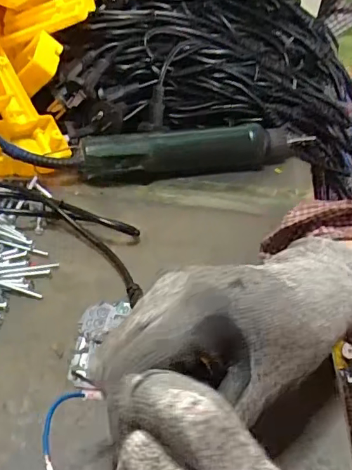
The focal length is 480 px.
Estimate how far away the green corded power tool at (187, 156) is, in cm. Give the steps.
Opposite edges: (81, 161), (300, 144)
Real span parallel to the image plane: about 22.2 cm
Apparent span = sqrt((300 - 81)^2 + (161 - 144)^2) = 220 px
Depth = focal length * real span / apparent span = 480 * 22.2 / 220 = 48.4 cm
